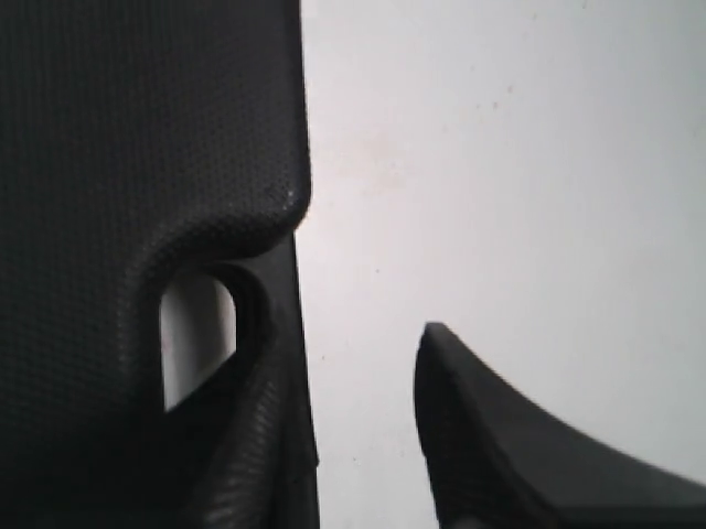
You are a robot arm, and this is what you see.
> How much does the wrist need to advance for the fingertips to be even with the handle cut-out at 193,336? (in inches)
1.7
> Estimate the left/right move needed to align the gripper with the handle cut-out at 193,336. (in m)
left by 0.049
